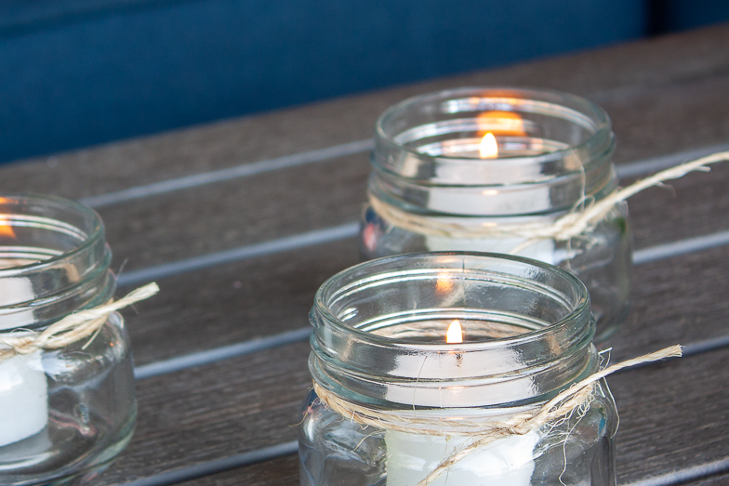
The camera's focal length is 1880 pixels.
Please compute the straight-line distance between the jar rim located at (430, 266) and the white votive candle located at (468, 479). approx. 0.060 metres
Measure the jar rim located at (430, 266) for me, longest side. approx. 0.069 metres
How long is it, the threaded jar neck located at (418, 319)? approx. 0.070 metres
